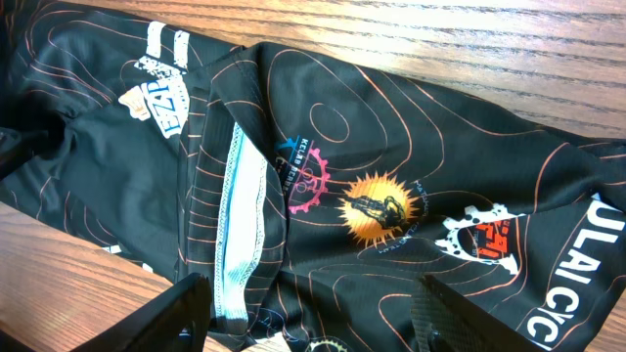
Q: Identify whether the garment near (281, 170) is left or right of the gripper in the image.
A: Left
Q: Would moving the gripper 20 cm in its pointing direction leave it still before the garment? Write 1 for yes and 0 for no.
A: 0
